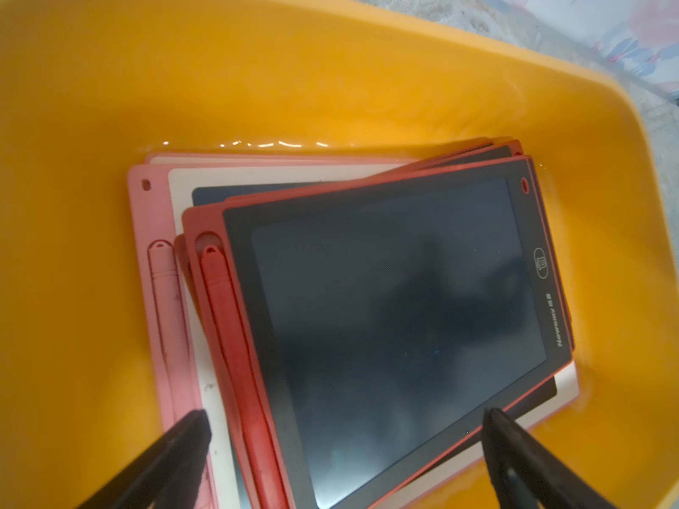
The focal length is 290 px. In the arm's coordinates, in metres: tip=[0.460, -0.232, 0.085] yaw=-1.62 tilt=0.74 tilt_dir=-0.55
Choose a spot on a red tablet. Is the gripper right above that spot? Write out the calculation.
Red tablet: pixel (385, 320)
Where the gripper would land: (313, 391)
Gap right in the picture ≈ 0.039 m
Gap up in the picture ≈ 0.029 m
Picture right, in the arm's axes = (cos(yaw), sin(yaw)) = (cos(-1.62), sin(-1.62)) = (-0.049, -0.999)
Picture up, in the arm's axes = (-sin(yaw), cos(yaw)) = (0.999, -0.049)
Move = gap right × picture right + gap up × picture up = 0.039 × (-0.049, -0.999) + 0.029 × (0.999, -0.049) = (0.027, -0.040) m
Target = tip + move = (0.460, -0.232) + (0.027, -0.040) = (0.487, -0.272) m
Distance to move = √(0.027² + (-0.040)²) = 0.048 m
Lined up (within 0.02 m)? 0.048 ≥ 0.02, so no
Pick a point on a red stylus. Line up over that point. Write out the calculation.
Red stylus: pixel (257, 439)
Where the gripper would land: (313, 391)
Gap right in the picture ≈ -0.023 m
Gap up in the picture ≈ -0.016 m
Picture right, in the arm's axes = (cos(yaw), sin(yaw)) = (cos(-1.62), sin(-1.62)) = (-0.049, -0.999)
Picture up, in the arm's axes = (-sin(yaw), cos(yaw)) = (0.999, -0.049)
Move = gap right × picture right + gap up × picture up = -0.023 × (-0.049, -0.999) + (-0.016) × (0.999, -0.049) = (-0.015, 0.024) m
Target = tip + move = (0.460, -0.232) + (-0.015, 0.024) = (0.445, -0.208) m
Distance to move = √((-0.015)² + 0.024²) = 0.028 m
Lined up already (within 0.02 m)? 0.028 ≥ 0.02, so no
